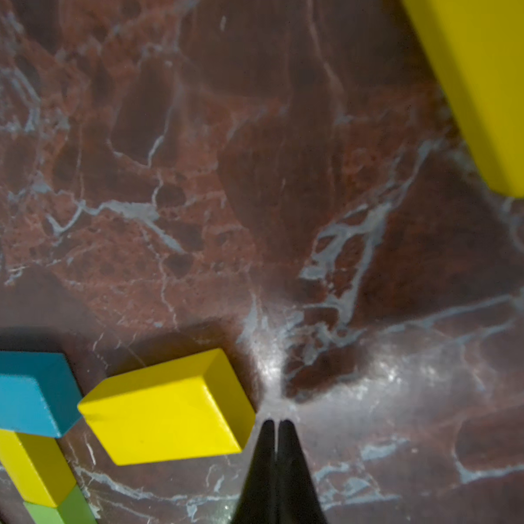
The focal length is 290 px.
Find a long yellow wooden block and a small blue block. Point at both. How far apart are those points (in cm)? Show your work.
Long yellow wooden block: pixel (30, 455), depth ≈ 13.8 cm
Small blue block: pixel (10, 390), depth ≈ 11.8 cm
Difference in the image plane ≈ 3.8 cm
Depth difference = 13.8 - 11.8 = 2.0 cm
Total distance = sqrt(difference in the image plane^2 + depth difference^2) = sqrt(3.8^2 + 2.0^2) = 4.3 cm
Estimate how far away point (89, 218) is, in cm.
9.8
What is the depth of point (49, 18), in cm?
7.9
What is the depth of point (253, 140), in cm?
7.7
